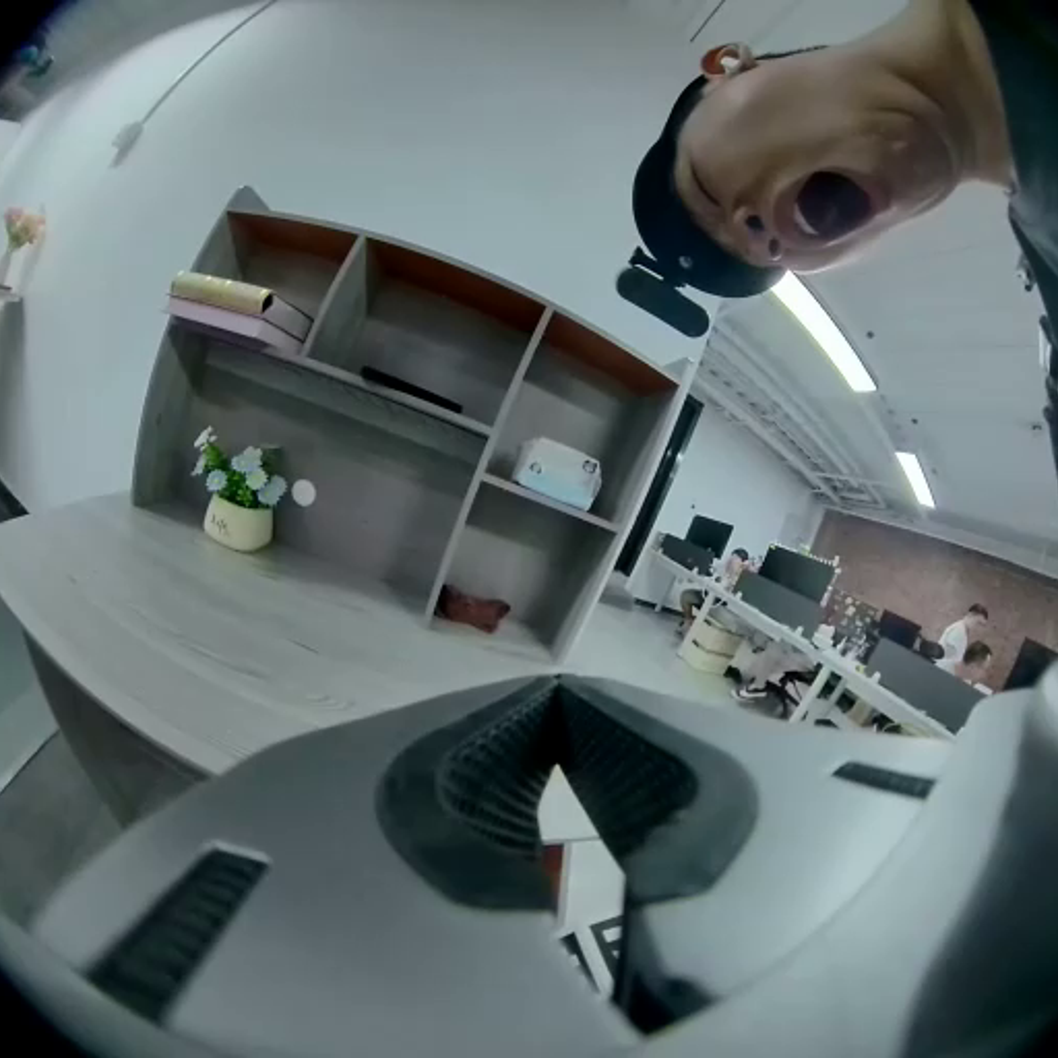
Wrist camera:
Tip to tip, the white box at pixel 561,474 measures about 5.6 in.
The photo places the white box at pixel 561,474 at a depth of 19.7 in.
